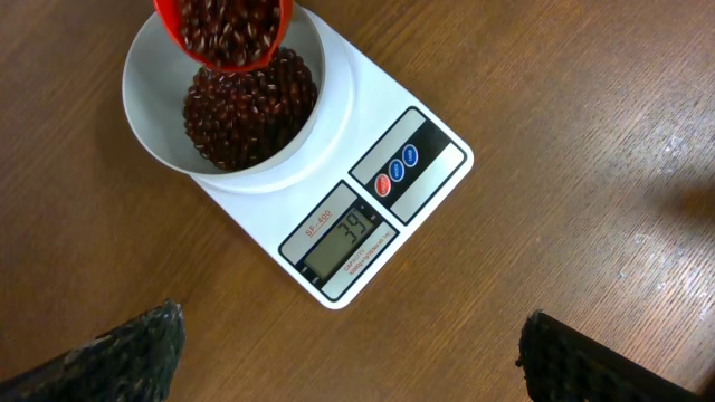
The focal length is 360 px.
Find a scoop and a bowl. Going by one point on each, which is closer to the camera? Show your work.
Scoop: pixel (229, 28), depth ≈ 15.7 cm
Bowl: pixel (151, 106), depth ≈ 22.2 cm
Compare the depths: 15.7 < 22.2
Closer to the camera: scoop
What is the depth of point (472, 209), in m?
0.268
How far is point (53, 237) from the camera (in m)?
0.292
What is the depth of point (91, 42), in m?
0.316
